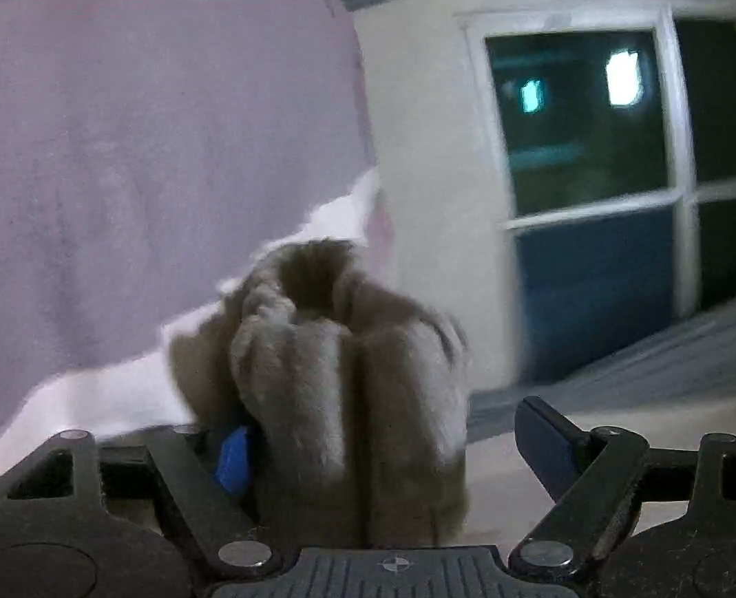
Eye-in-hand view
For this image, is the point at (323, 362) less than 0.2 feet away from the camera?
No
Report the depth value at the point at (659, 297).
Close to 7.2 feet.
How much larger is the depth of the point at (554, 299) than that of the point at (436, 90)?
By about 1.0 feet.
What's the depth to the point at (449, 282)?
About 6.9 feet from the camera.
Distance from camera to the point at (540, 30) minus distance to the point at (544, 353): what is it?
Around -1.4 feet, I think.
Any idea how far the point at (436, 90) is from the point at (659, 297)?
About 4.7 feet.
